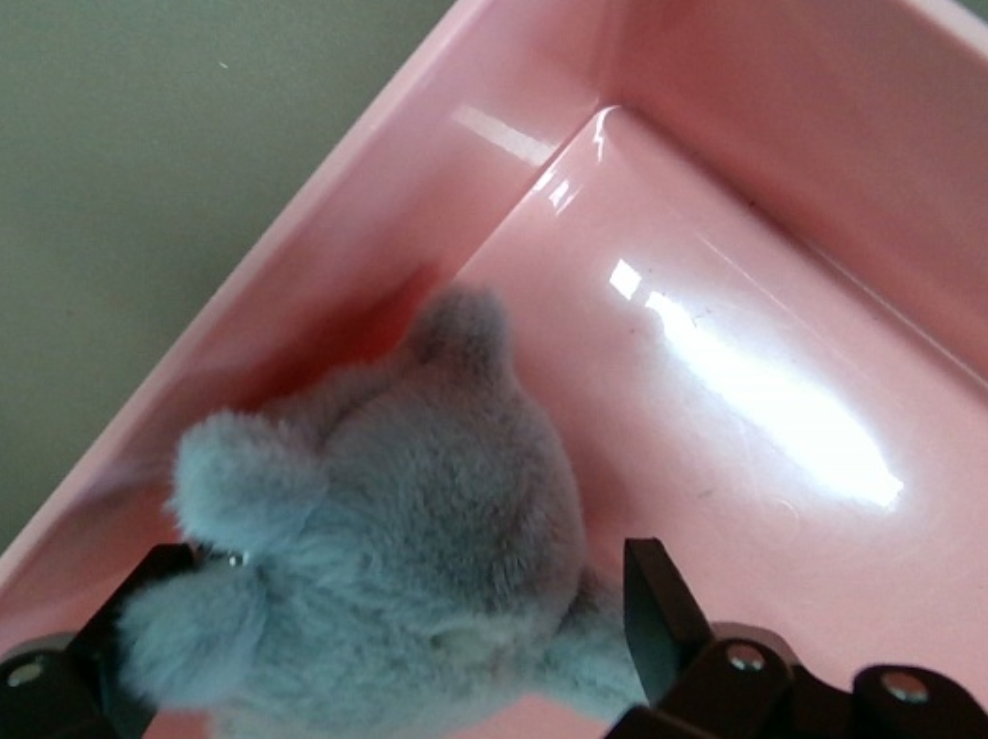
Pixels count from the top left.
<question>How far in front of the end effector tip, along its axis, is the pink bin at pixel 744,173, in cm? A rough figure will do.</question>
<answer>3</answer>
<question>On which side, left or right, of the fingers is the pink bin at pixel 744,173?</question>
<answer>right</answer>
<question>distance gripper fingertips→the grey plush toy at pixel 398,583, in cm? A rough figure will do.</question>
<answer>4</answer>
